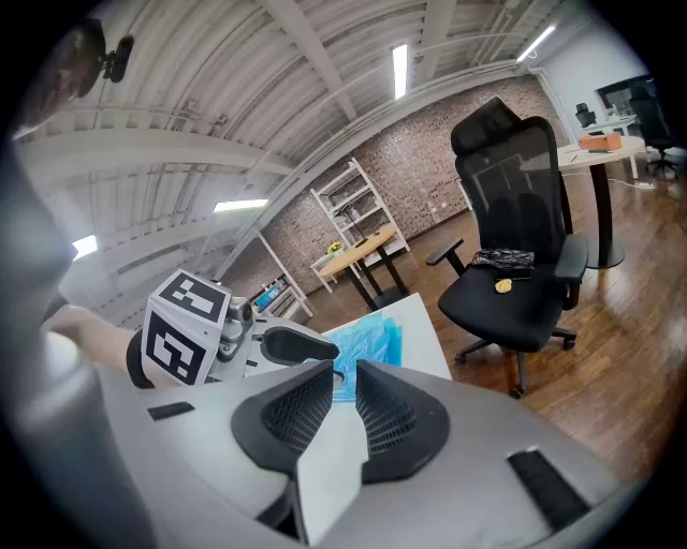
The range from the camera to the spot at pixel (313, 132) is 2.5m.
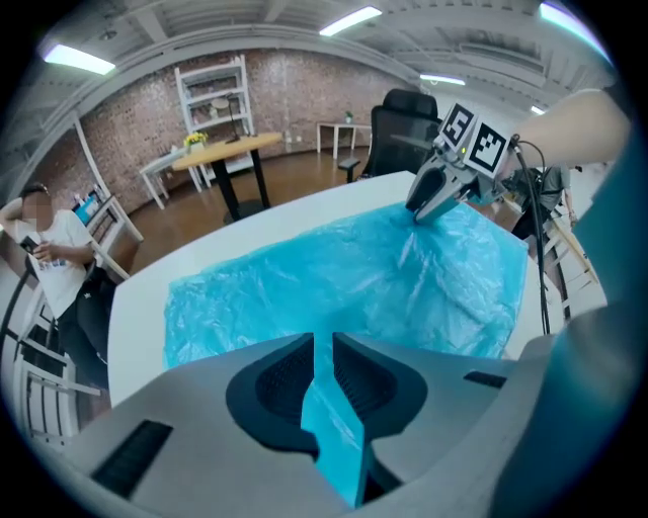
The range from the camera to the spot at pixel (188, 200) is 1.9m.
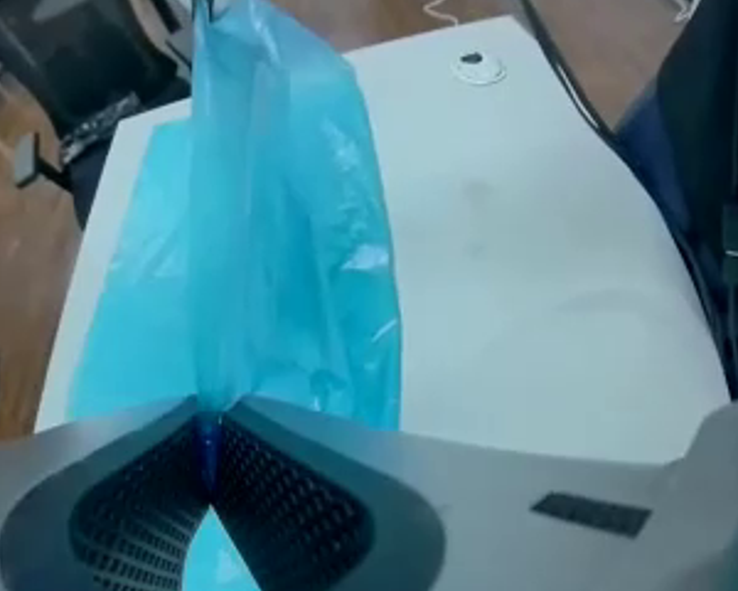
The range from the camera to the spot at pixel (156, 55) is 0.9m.
